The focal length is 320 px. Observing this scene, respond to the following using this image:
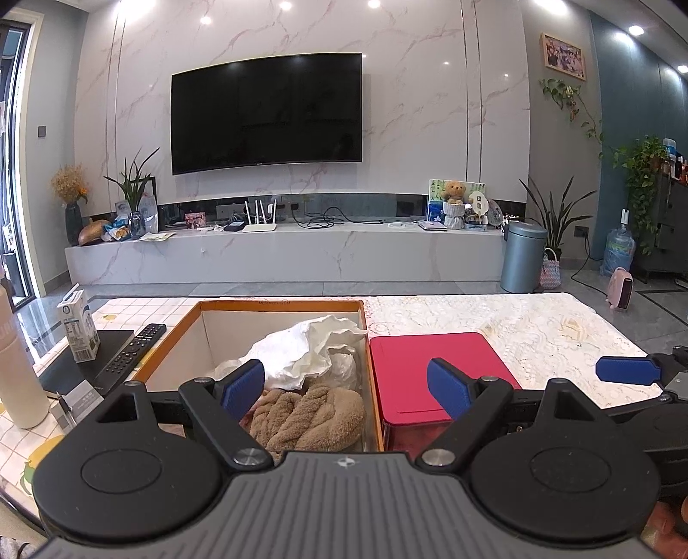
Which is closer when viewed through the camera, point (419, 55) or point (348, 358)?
point (348, 358)

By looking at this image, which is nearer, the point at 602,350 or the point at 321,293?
the point at 602,350

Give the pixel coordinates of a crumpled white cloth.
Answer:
(310, 351)

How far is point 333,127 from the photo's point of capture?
1676mm

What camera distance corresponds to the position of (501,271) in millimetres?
1838

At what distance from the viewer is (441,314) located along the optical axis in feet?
1.996

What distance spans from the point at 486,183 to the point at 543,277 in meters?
0.710

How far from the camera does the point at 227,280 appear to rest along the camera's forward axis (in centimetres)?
183.9

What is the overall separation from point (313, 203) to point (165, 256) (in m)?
0.990

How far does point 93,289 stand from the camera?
175.9cm

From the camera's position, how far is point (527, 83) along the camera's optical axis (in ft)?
5.282

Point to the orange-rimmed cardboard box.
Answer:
[280,305]

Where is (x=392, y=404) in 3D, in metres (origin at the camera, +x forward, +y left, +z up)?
(0.222, -0.034, -0.085)

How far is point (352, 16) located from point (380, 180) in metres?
1.128

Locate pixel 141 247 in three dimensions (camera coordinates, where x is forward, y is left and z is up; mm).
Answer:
(1748, 1305, 255)

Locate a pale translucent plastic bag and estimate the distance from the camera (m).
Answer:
(344,369), 0.285 m

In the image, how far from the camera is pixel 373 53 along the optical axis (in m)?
1.576

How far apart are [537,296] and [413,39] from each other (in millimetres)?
1790

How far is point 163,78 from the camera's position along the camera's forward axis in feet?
5.173
